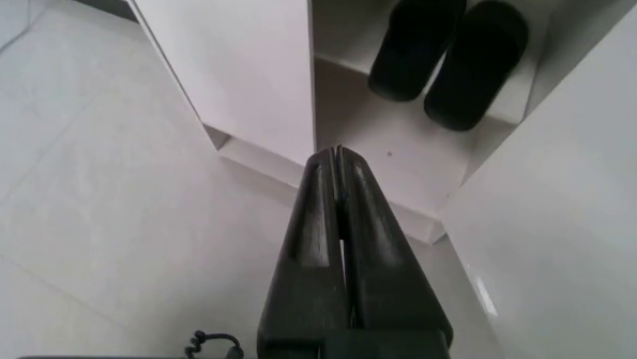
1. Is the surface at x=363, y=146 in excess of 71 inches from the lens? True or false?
False.
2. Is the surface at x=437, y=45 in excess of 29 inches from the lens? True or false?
False.
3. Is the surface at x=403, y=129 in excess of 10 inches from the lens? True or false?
True.
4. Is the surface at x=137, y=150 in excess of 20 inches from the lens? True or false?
True.
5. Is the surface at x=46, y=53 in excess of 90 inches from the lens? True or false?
False.
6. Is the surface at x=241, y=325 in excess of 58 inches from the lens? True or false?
False.
